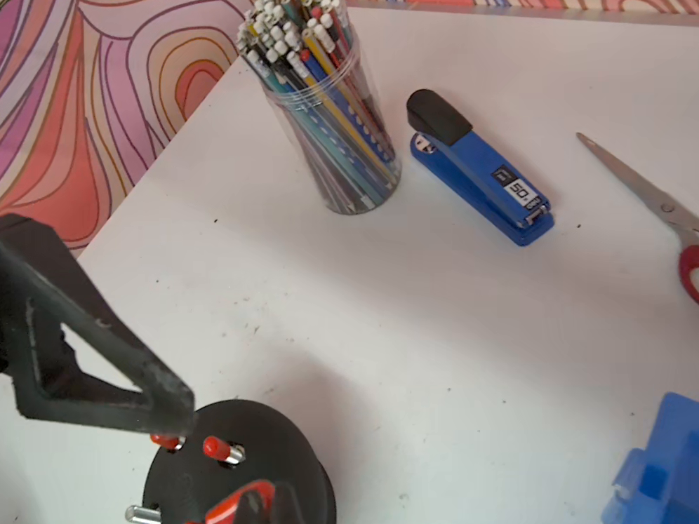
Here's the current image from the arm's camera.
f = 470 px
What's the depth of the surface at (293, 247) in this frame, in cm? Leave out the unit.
48.0
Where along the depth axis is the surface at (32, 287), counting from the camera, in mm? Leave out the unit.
143
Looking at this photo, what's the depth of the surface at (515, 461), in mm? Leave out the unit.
337
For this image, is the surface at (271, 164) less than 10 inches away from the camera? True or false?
false
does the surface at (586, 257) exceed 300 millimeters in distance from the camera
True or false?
true
